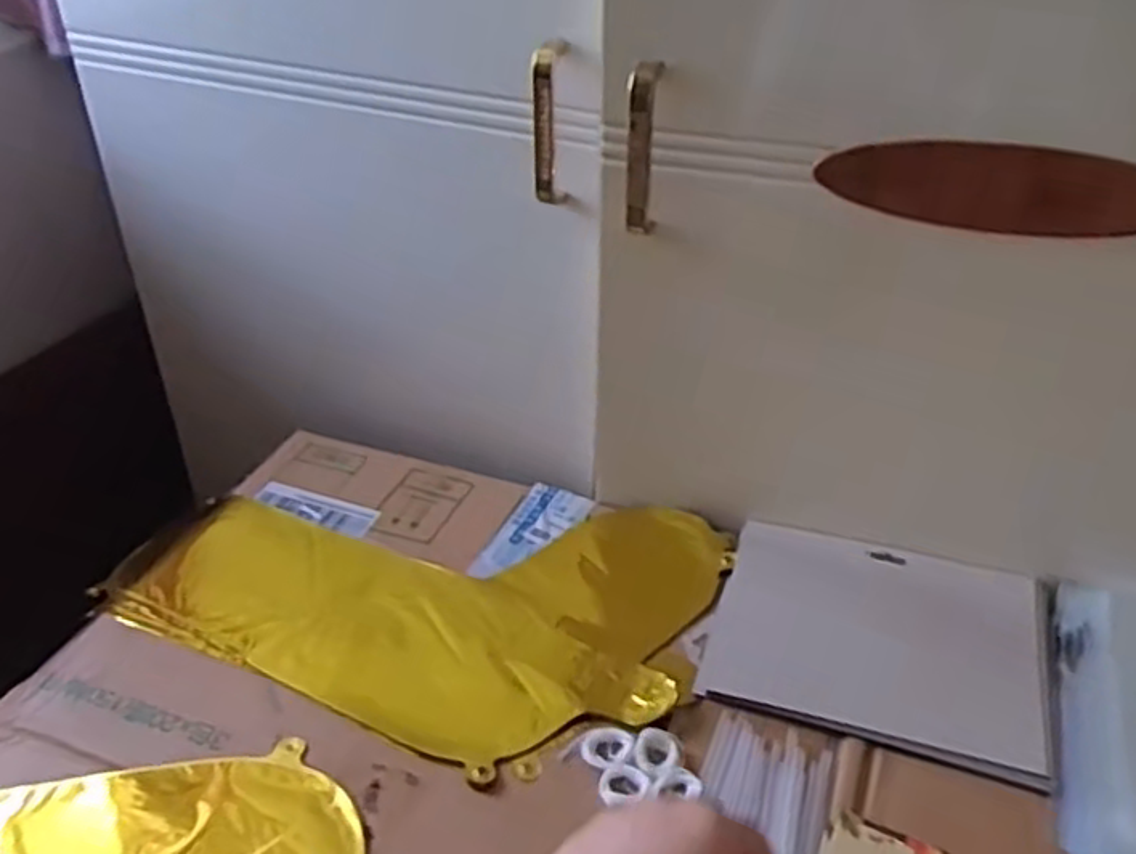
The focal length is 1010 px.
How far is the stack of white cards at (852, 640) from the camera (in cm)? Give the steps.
Edges: (720, 594), (1049, 687)
Physical size: about 21.6 cm
Size in the image = sqrt((1049 - 720)^2 + (687 - 594)^2) = 342 px
Distance = focal length * physical size / size in the image = 1010 * 21.6 / 342 = 63.8 cm
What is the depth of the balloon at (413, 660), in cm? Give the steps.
Edges: (100, 587), (714, 603)
Physical size: about 41.8 cm
Size in the image = sqrt((714 - 100)^2 + (603 - 587)^2) = 614 px
Distance = focal length * physical size / size in the image = 1010 * 41.8 / 614 = 68.8 cm
